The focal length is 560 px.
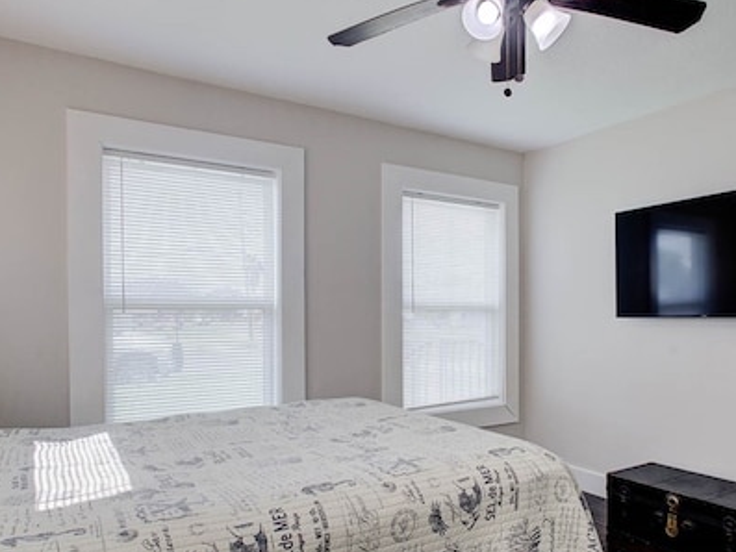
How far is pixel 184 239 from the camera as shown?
2997 mm

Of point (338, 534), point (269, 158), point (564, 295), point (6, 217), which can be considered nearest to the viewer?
point (338, 534)

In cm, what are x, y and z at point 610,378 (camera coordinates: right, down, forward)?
(155, 66, 341)

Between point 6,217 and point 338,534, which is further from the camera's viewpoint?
point 6,217

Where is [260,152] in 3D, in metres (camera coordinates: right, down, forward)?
(-0.56, -0.65, 3.15)

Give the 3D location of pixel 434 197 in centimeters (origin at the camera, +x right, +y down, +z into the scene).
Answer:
(46, -52, 378)

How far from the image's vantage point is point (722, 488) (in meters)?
2.56

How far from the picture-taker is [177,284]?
2962 millimetres

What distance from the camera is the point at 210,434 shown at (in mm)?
2089

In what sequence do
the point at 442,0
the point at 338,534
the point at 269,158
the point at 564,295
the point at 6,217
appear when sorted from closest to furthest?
1. the point at 338,534
2. the point at 442,0
3. the point at 6,217
4. the point at 269,158
5. the point at 564,295

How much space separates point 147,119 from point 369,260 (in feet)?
4.47

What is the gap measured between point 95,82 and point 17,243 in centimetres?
82

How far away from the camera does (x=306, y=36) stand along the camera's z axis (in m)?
2.51

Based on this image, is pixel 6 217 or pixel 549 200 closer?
pixel 6 217

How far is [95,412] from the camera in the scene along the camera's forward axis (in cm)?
270

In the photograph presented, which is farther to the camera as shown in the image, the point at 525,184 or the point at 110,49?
the point at 525,184

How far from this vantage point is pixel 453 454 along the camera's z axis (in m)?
1.63

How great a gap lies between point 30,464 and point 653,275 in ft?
9.97

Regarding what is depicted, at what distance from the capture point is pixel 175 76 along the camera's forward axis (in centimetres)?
298

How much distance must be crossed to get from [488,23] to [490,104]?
1.48 meters

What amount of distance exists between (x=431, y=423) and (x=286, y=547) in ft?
3.36

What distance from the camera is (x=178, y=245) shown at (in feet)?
9.79

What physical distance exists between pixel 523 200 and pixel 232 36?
7.72 feet
